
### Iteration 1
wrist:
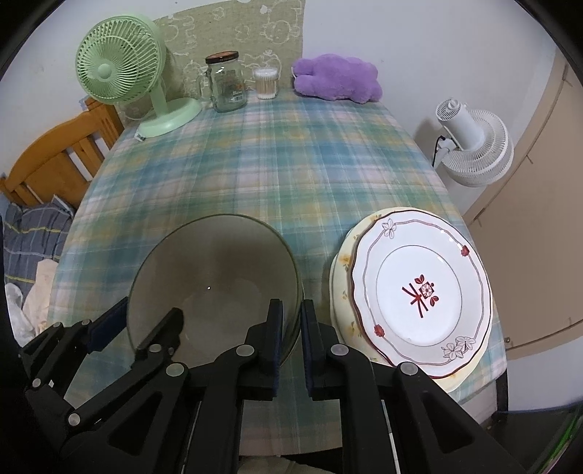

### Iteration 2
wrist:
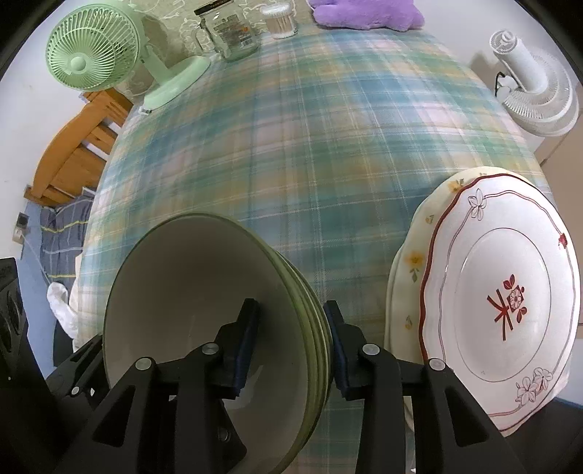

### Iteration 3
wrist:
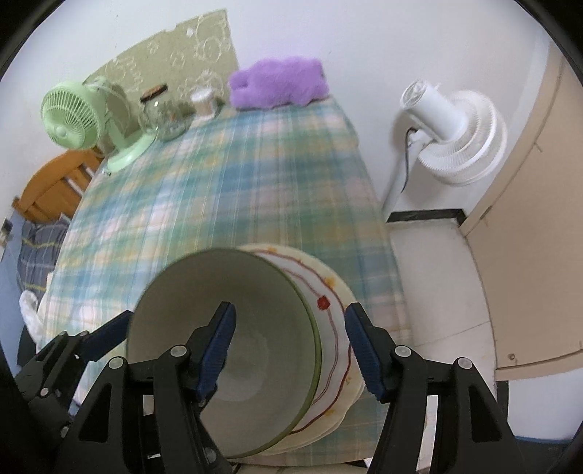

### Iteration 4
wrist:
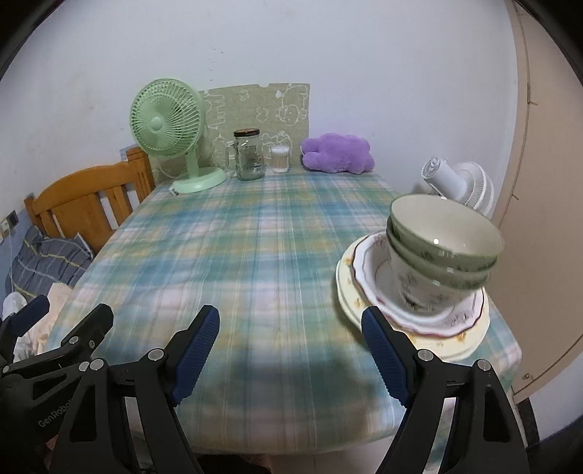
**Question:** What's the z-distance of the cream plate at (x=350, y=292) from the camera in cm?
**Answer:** From the viewpoint of this photo, the cream plate at (x=350, y=292) is 22.4 centimeters away.

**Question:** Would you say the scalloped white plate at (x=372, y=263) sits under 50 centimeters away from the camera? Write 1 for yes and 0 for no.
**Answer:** 1

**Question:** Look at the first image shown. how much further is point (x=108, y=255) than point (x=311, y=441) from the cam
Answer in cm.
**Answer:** The distance from the camera to point (x=108, y=255) minus the distance to point (x=311, y=441) comes out to 9.3 centimeters.

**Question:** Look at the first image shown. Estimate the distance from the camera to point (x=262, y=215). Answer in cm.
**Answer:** Point (x=262, y=215) appears at a camera distance of 28.2 centimeters.

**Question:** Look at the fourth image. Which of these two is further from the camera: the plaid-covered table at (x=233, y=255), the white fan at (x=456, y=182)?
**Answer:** Seen from the camera, of the plaid-covered table at (x=233, y=255) and the white fan at (x=456, y=182) the further one is the white fan.

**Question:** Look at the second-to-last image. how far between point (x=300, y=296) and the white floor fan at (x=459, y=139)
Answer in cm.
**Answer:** Between point (x=300, y=296) and the white floor fan at (x=459, y=139), the distance is 54.7 centimeters.

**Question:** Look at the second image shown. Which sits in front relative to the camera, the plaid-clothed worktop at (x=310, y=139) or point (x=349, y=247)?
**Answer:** Of the two, the plaid-clothed worktop at (x=310, y=139) and point (x=349, y=247), the one nearest the camera is point (x=349, y=247).

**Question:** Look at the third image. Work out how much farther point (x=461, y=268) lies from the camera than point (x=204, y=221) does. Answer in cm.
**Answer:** How much farther point (x=461, y=268) is than point (x=204, y=221) from the camera: 62.8 centimeters.

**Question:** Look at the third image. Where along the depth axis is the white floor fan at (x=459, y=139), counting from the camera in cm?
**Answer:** Relative to the camera, the white floor fan at (x=459, y=139) sits at a depth of 36.7 centimeters.

